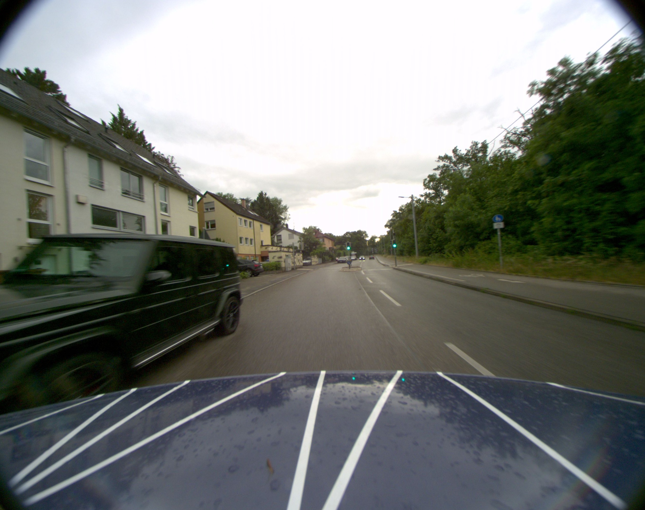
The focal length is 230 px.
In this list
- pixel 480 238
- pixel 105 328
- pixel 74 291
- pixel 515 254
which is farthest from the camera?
pixel 480 238

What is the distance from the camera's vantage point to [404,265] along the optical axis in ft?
87.4

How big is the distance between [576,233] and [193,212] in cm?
2549

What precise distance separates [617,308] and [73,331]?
30.9 feet

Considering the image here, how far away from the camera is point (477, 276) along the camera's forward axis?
39.8 ft

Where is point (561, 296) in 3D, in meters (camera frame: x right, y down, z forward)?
(6.90, 1.14, 6.59)

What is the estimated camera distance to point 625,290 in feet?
21.2

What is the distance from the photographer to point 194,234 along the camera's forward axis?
2096 centimetres

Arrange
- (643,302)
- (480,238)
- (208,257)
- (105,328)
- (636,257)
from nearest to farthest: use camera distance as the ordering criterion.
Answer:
(105,328) < (208,257) < (643,302) < (636,257) < (480,238)

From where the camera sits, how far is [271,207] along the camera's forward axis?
251ft

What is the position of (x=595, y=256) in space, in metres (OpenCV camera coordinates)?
(10.57, -0.03, 8.81)

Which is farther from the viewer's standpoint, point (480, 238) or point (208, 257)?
point (480, 238)

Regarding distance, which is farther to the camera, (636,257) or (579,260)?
(579,260)

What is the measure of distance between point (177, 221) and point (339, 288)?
50.3ft

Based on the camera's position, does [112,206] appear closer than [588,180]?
No

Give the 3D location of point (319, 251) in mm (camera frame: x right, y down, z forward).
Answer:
(-794, -1155, 47029)

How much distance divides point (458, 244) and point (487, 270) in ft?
16.0

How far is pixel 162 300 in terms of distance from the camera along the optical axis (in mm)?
2958

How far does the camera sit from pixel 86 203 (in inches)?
475

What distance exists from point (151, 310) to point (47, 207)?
13744 millimetres

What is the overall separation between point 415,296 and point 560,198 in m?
10.4

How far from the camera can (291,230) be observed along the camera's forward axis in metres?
57.0

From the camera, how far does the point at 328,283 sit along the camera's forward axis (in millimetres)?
13754
